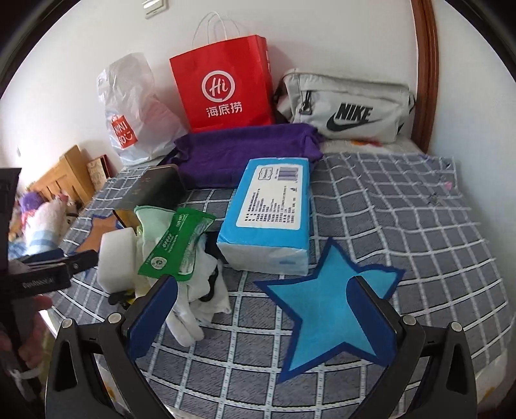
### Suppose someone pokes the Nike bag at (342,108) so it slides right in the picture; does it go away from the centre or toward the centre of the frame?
away from the centre

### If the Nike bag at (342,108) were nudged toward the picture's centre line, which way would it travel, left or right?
left

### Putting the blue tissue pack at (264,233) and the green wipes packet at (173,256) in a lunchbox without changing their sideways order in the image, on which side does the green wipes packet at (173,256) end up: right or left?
left

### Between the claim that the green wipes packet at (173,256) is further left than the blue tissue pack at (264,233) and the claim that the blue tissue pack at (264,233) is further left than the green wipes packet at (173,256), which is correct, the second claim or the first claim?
the first claim

